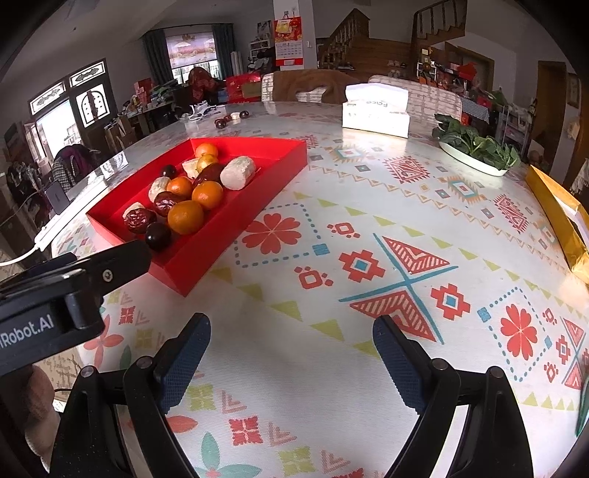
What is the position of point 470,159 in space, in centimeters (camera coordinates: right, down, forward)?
(32.1, -17.0, 28.1)

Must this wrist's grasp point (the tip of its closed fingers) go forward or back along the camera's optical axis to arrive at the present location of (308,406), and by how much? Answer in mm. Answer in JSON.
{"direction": "back", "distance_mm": 25}

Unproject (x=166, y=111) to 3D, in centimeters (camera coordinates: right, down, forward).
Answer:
(-205.3, -234.8, 275.1)

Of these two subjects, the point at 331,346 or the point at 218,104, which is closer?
the point at 331,346

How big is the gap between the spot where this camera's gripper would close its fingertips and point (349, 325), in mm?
39

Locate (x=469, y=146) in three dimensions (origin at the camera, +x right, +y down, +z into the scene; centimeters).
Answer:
(33.4, -20.2, 28.7)

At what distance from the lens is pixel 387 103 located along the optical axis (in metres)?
0.356

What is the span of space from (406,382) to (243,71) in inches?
270.49

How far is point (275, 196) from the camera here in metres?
0.241

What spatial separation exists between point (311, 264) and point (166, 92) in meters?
3.944

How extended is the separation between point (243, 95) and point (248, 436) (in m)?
3.001

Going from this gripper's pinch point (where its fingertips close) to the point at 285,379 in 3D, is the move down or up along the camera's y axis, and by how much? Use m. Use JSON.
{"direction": "down", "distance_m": 0.036}

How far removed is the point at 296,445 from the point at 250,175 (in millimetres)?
254

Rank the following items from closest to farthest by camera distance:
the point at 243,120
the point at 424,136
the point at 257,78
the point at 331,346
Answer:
the point at 331,346
the point at 424,136
the point at 243,120
the point at 257,78

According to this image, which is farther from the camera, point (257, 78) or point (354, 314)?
point (257, 78)

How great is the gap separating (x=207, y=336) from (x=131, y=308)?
0.355 ft

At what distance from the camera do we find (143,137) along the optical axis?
3.173m

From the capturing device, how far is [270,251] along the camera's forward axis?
186 millimetres

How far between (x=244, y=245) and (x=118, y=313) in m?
0.133

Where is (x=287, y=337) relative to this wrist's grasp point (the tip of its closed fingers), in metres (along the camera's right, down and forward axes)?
(-0.003, 0.016, 0.006)

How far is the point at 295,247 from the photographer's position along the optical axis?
0.613 feet

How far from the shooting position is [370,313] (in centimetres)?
14.1

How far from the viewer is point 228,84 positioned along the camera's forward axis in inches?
84.54

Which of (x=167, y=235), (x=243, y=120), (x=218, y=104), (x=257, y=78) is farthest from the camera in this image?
(x=218, y=104)

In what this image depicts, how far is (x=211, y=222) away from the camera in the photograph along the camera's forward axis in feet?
0.537

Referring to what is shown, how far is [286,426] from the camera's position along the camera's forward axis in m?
0.097

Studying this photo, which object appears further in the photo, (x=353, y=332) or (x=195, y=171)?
(x=195, y=171)
